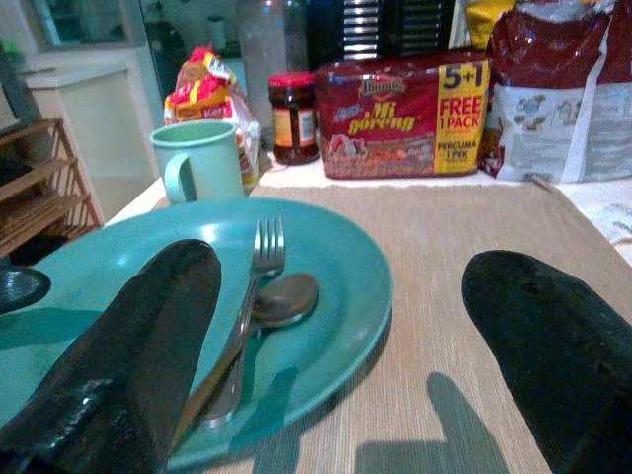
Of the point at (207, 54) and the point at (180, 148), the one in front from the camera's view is the point at (180, 148).
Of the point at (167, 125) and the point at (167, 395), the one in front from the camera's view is the point at (167, 395).
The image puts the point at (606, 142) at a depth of 39 cm.
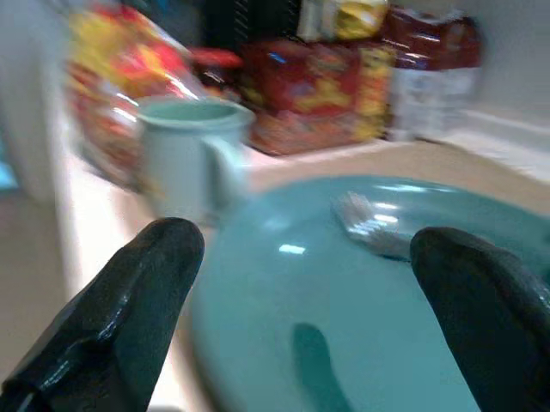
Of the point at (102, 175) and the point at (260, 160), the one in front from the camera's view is the point at (102, 175).
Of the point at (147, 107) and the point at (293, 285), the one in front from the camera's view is the point at (293, 285).
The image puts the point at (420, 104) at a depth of 47 cm.
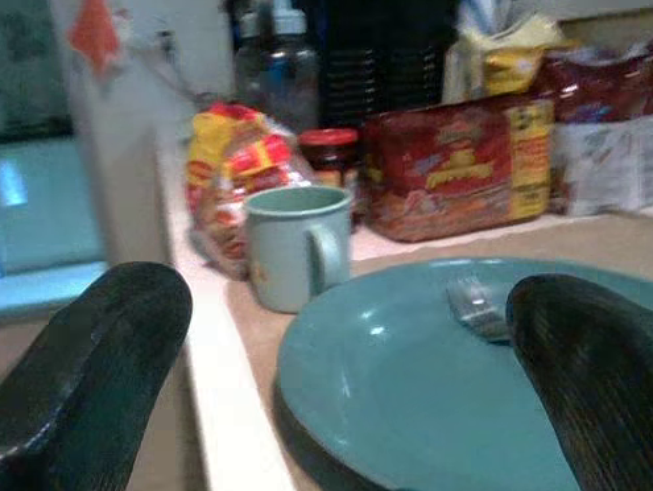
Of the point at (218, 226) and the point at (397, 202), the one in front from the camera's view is the point at (218, 226).
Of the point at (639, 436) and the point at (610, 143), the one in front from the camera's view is the point at (639, 436).
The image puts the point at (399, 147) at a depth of 49 cm.
